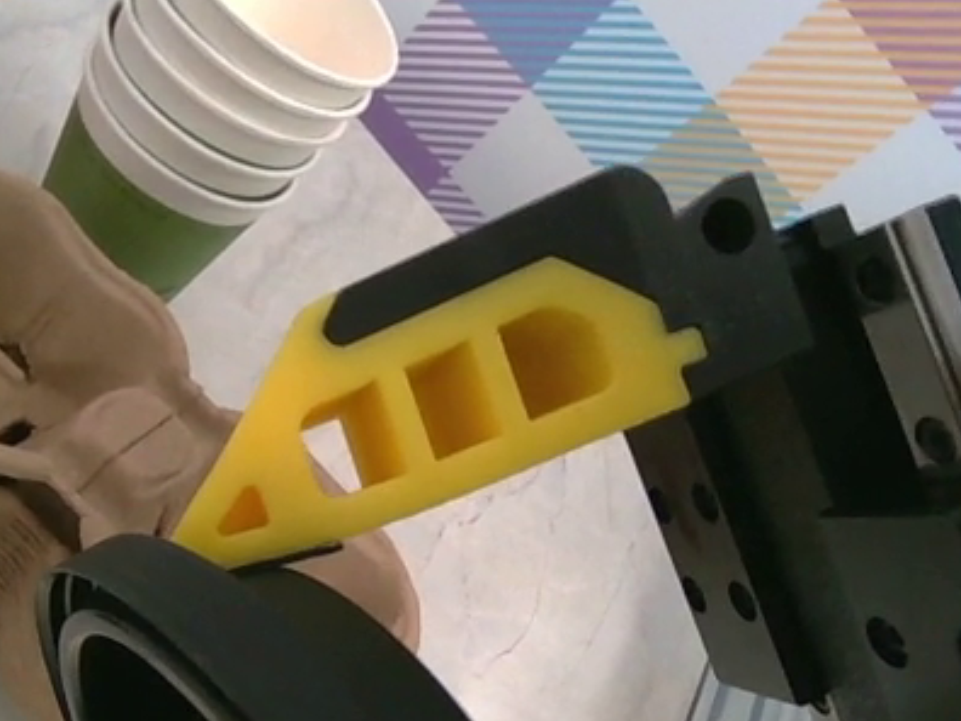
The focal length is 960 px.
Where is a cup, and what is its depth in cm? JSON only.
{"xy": [158, 224], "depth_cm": 35.0}
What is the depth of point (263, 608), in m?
0.090
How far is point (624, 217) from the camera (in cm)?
9.8
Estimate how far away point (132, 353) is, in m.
0.308
